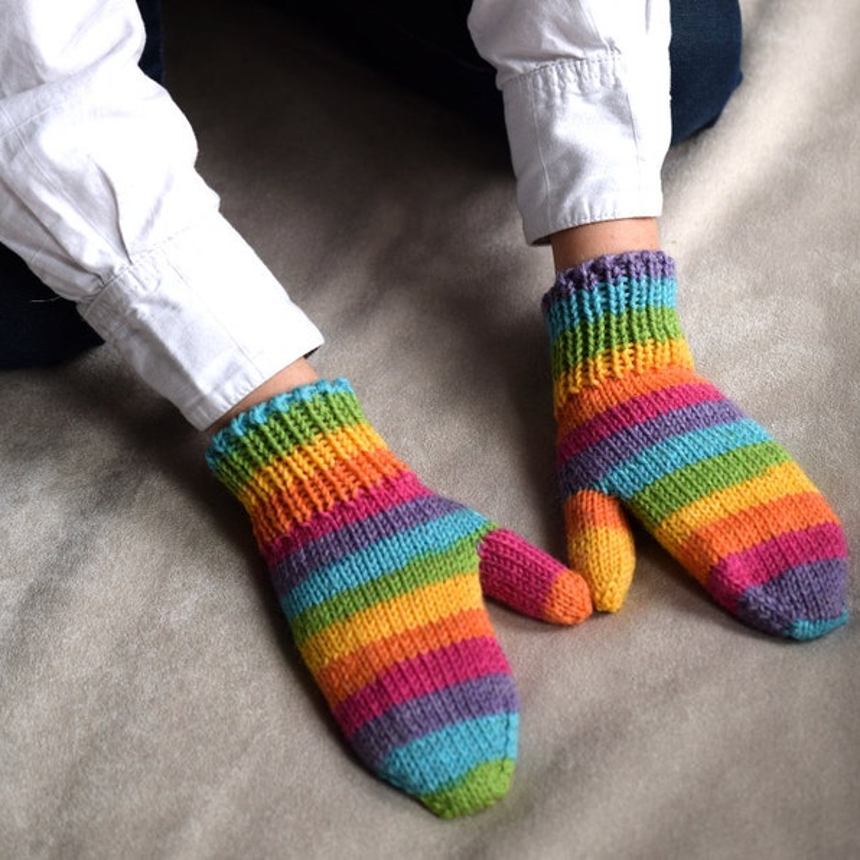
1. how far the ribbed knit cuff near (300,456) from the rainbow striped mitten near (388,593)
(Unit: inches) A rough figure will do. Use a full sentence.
A string stretched from the ribbed knit cuff near (300,456) to the rainbow striped mitten near (388,593) would measure 3 inches.
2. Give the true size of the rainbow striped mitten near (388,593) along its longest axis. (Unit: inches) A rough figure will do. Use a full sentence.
Along its longest axis, the rainbow striped mitten near (388,593) measures 8 inches.
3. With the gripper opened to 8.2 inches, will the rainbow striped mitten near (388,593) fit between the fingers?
Yes
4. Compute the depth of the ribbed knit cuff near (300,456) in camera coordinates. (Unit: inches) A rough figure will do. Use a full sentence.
Looking through the camera, the ribbed knit cuff near (300,456) is about 35 inches away.
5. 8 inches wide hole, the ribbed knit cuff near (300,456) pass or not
Yes
